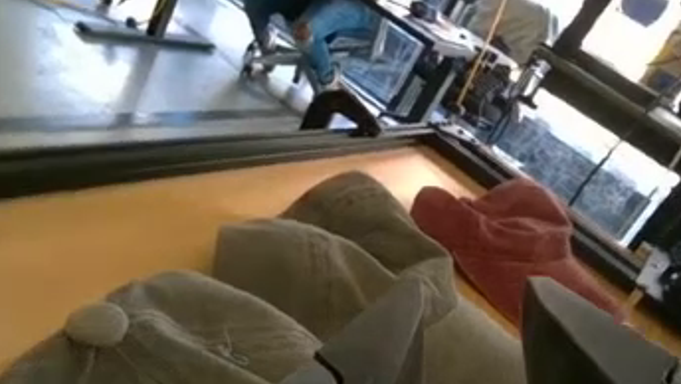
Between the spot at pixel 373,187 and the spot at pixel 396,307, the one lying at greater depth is the spot at pixel 373,187.
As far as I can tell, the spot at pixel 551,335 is 79 mm from the camera.
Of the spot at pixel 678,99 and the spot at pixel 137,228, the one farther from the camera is the spot at pixel 678,99.
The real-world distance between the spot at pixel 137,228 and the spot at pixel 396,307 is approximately 333 mm.
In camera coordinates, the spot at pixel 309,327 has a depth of 347 mm.
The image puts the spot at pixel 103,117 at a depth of 2311 mm.
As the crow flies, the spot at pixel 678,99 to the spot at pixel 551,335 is 1302 mm.
